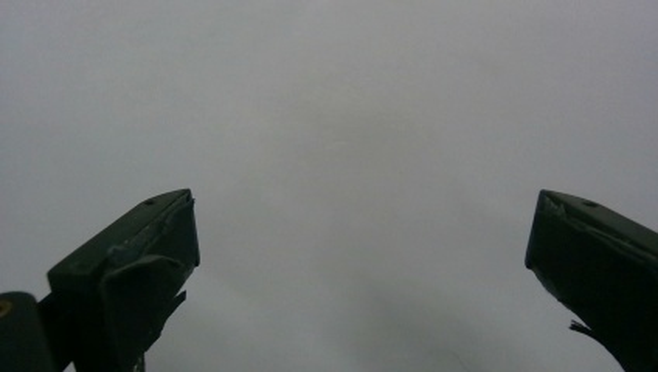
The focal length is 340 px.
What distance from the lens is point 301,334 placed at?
14.6 centimetres

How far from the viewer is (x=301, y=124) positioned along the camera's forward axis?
197mm

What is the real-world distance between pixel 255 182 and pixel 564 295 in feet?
0.46

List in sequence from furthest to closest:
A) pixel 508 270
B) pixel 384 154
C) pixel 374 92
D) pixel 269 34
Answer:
pixel 269 34 > pixel 374 92 > pixel 384 154 > pixel 508 270

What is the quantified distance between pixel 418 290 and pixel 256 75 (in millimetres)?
160

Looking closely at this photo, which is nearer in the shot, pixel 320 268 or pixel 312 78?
pixel 320 268

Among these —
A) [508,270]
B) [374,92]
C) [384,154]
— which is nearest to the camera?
[508,270]

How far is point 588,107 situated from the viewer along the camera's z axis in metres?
0.20

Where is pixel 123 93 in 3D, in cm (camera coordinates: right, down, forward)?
(-12.9, -5.8, 21.1)

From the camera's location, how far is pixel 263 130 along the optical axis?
0.640 ft

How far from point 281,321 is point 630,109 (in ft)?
0.75

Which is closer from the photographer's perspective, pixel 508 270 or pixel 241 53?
pixel 508 270

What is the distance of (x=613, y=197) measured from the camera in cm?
17.2

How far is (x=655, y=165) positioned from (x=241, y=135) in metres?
0.23

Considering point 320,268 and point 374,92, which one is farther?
point 374,92

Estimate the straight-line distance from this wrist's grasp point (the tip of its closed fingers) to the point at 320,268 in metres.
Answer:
0.06

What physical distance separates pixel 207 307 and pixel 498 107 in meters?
0.19

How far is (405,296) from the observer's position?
15.2cm

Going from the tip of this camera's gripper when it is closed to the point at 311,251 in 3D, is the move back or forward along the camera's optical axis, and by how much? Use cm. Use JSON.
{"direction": "forward", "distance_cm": 5.0}

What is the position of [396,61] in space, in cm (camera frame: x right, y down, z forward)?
(4.4, -8.1, 21.9)

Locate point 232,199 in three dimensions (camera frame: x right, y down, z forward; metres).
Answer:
(-0.050, 0.007, 0.176)

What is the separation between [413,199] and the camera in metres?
0.17

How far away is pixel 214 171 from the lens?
0.602 ft

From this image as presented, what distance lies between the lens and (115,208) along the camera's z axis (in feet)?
0.57

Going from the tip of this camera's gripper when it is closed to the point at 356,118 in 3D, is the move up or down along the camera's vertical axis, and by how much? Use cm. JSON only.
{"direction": "up", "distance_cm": 4.6}

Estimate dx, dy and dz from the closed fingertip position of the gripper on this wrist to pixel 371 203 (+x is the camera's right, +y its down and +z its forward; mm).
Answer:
(13, 3, 61)
